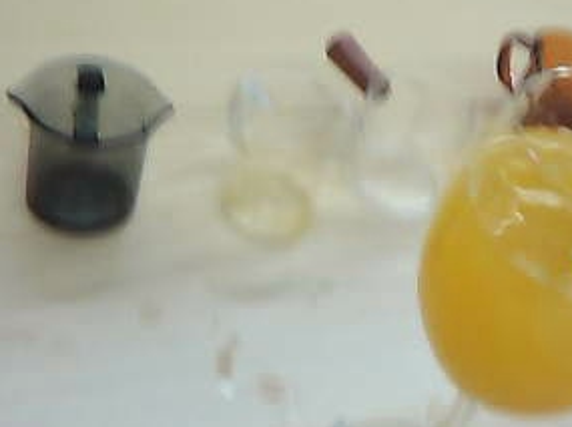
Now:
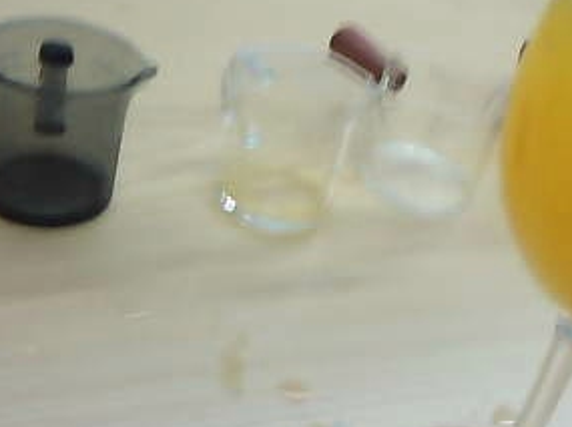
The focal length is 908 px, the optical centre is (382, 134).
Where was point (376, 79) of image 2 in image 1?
[362, 91]
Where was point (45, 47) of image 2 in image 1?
[80, 72]
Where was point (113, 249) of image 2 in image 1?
[135, 255]
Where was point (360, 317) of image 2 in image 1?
[332, 320]
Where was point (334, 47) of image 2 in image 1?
[329, 56]
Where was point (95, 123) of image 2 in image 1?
[122, 163]
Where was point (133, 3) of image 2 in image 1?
out of view
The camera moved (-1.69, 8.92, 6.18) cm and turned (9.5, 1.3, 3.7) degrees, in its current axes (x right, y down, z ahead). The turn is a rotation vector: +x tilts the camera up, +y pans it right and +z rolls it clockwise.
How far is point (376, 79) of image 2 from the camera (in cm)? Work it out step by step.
Same point in image 1: (362, 91)
Lens distortion: small
Without the rotation = (362, 91) rotated by (-9.5, -1.3, -3.7) degrees = (343, 244)
Disparity in y = 244 - 79 = 165 px
Pixels from centre = 244 - 134 = 110 px
Depth = (focal length * move down - pixels from centre * move ahead) / disparity = (908 * 8.92 - 110 * 6.18) / 165 = (8099.36 - 679.8) / 165 = 7419.56 / 165 = 45.0 cm
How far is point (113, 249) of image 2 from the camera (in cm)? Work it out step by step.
Same point in image 1: (135, 255)
Lens distortion: small
Without the rotation = (135, 255) rotated by (-9.5, -1.3, -3.7) degrees = (116, 432)
Disparity in y = 432 - 249 = 183 px
Pixels from centre = 432 - 134 = 298 px
Depth = (focal length * move down - pixels from centre * move ahead) / disparity = (908 * 8.92 - 298 * 6.18) / 183 = (8099.36 - 1841.64) / 183 = 6257.72 / 183 = 34.2 cm
